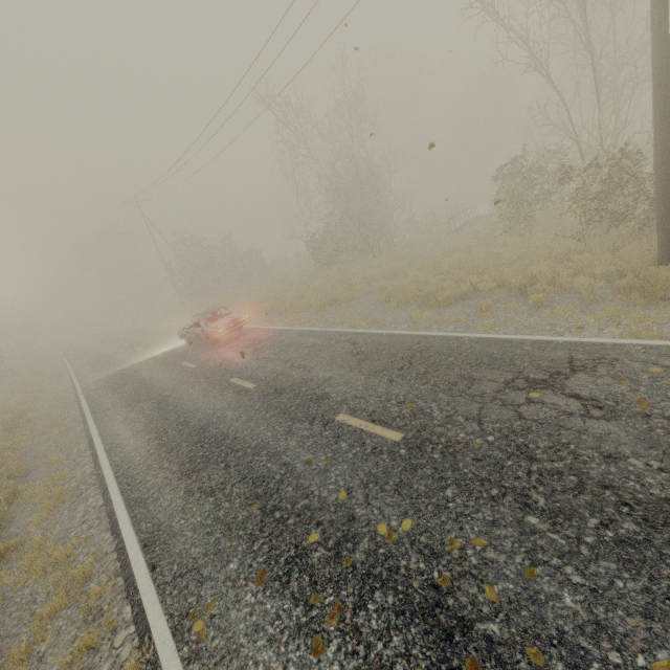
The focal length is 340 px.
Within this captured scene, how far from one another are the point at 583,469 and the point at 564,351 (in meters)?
2.84

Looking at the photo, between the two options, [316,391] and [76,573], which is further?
[316,391]

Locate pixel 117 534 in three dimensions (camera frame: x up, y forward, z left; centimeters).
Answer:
(-336, 564, 366)

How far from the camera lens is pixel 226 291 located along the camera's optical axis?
34.0m

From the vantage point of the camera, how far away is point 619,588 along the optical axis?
2.66 m

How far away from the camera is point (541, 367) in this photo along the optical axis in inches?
221

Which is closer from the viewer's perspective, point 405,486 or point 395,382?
point 405,486

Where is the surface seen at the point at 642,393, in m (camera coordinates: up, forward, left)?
(-0.76, 4.40, -4.03)

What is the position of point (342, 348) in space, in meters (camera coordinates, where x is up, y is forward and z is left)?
(-0.37, 9.50, -0.22)

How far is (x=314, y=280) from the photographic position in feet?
68.0

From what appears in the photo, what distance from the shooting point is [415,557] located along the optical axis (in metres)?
3.44

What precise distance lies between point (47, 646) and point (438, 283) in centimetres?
1178

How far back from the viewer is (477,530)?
11.4ft

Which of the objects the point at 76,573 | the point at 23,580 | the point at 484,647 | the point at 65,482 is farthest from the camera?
the point at 65,482

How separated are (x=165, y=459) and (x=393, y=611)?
5845 mm

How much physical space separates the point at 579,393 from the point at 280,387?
6044 mm

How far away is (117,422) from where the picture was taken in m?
10.4

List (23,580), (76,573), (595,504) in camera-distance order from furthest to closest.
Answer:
1. (23,580)
2. (76,573)
3. (595,504)

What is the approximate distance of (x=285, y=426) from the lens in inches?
260

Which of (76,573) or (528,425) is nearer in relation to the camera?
(528,425)

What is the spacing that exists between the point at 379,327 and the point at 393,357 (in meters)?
2.66
